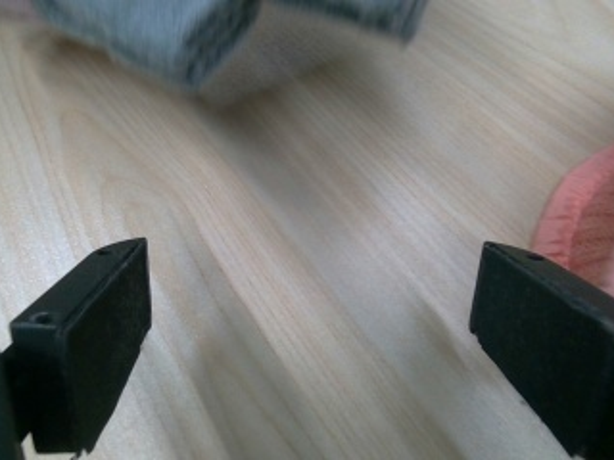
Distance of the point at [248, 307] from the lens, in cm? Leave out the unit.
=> 12.0
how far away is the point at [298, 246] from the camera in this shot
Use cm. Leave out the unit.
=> 12.7
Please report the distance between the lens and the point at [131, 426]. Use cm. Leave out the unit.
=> 10.6
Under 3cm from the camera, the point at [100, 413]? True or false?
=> False.
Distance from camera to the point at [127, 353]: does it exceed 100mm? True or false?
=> False.
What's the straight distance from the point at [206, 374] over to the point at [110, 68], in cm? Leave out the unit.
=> 12.3
